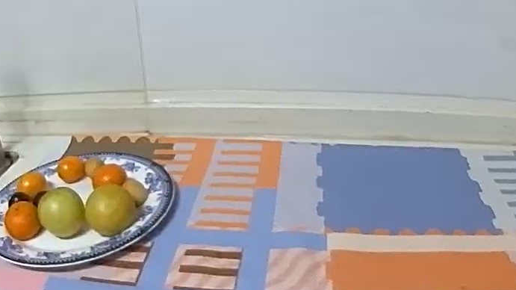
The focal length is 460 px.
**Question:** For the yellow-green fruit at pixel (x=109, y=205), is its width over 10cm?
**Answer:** no

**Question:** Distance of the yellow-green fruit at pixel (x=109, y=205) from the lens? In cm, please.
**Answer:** It's roughly 42.3cm from the lens.

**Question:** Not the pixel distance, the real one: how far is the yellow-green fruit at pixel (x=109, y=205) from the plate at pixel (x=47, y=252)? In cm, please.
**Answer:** My estimate is 7.8cm.

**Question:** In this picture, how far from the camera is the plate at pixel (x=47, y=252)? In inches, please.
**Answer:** The depth is 16.3in.

